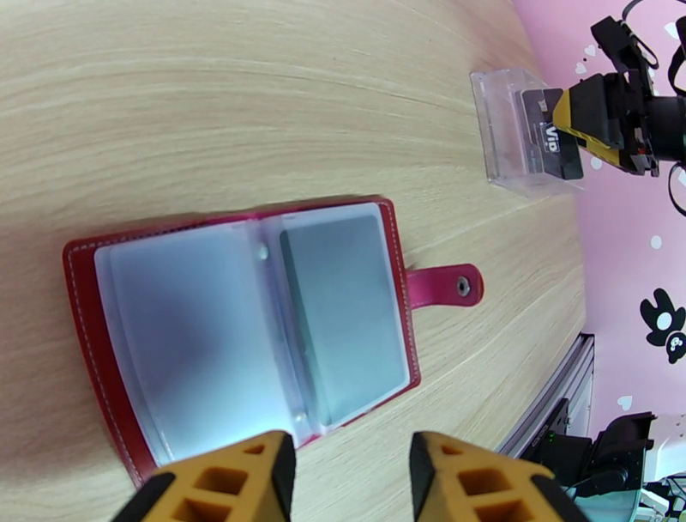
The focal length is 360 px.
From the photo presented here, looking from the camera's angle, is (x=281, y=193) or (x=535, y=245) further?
(x=535, y=245)

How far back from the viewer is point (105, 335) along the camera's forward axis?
0.317 ft

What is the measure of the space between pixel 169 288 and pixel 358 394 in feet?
0.317

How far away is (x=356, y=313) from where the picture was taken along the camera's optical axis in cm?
16.3

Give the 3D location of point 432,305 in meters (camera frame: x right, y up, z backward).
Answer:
(0.052, -0.022, -0.213)

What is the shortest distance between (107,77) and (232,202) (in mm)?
78

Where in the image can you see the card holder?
(172, 343)

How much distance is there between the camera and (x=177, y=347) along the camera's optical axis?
0.368 ft

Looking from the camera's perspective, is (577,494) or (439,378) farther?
(577,494)

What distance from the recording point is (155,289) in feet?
0.357

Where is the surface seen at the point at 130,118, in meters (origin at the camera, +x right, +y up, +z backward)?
(-0.083, 0.058, -0.110)

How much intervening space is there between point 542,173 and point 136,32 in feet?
0.976

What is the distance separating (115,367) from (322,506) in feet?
0.406

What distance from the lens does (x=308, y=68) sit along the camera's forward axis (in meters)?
0.163

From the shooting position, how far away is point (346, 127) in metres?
0.178

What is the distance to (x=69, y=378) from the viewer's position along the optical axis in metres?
0.092

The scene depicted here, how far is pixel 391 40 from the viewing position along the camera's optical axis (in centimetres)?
20.7

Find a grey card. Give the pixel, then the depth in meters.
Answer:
(343, 309), 0.158 meters

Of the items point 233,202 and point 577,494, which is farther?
point 577,494
